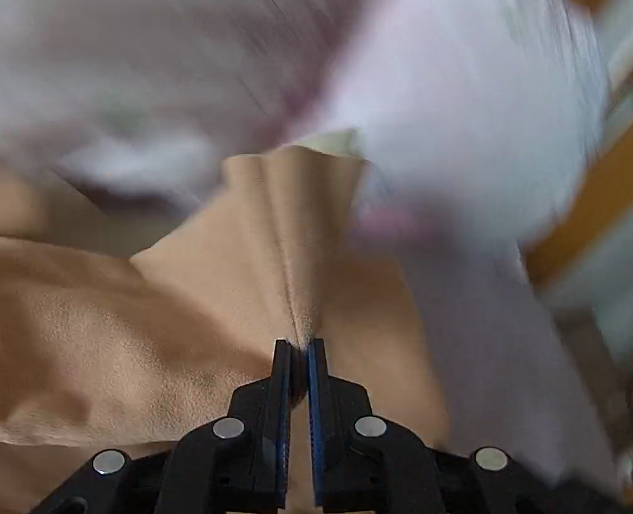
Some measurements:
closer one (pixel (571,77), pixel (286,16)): pixel (286,16)
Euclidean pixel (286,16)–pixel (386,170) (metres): 0.165
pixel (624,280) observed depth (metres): 1.485
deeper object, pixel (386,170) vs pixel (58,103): pixel (386,170)
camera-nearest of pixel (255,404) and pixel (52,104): pixel (255,404)
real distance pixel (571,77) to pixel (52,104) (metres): 0.443
